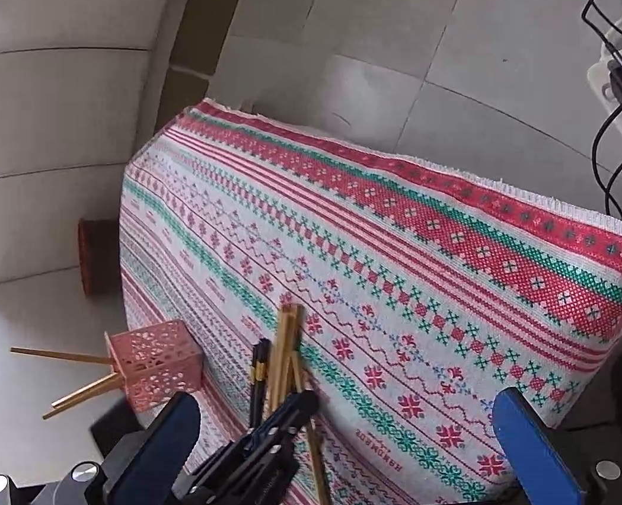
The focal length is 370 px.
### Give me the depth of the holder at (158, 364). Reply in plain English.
The camera is 359 mm from the holder at (158, 364).

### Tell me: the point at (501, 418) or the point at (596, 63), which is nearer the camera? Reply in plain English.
The point at (501, 418) is nearer the lens.

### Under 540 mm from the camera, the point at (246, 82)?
No

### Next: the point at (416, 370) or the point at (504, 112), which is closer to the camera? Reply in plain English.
The nearer one is the point at (416, 370).

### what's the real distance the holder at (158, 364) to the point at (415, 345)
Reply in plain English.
Looks like 294 mm.

